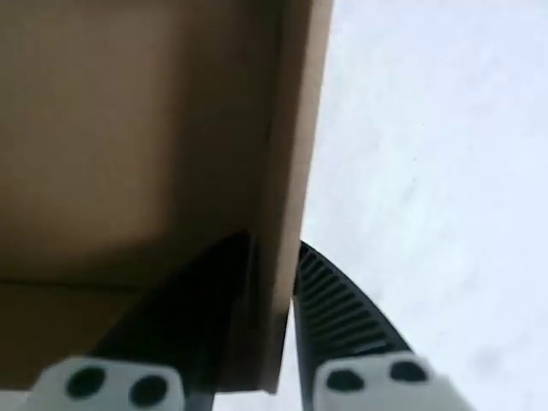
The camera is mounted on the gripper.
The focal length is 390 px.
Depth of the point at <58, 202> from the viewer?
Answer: 13.6 centimeters from the camera.
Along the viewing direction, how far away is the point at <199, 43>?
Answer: The point at <199, 43> sits about 13.0 centimeters away.
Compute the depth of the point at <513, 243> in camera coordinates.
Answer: The point at <513, 243> sits about 14.0 centimeters away.
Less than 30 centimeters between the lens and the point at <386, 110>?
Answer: yes
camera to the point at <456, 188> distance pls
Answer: Its depth is about 13.6 centimeters.
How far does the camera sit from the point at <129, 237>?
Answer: Maybe 14.0 centimeters.
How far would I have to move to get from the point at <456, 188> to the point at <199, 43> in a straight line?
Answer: It's about 10.1 centimeters.
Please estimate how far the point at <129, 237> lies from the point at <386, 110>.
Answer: Roughly 10.1 centimeters.
